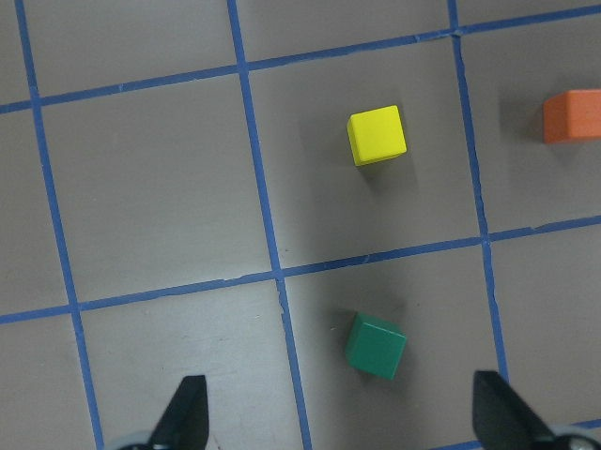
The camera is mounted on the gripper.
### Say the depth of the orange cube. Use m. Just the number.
0.448

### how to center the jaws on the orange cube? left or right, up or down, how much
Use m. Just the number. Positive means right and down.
[0.267, -0.144]

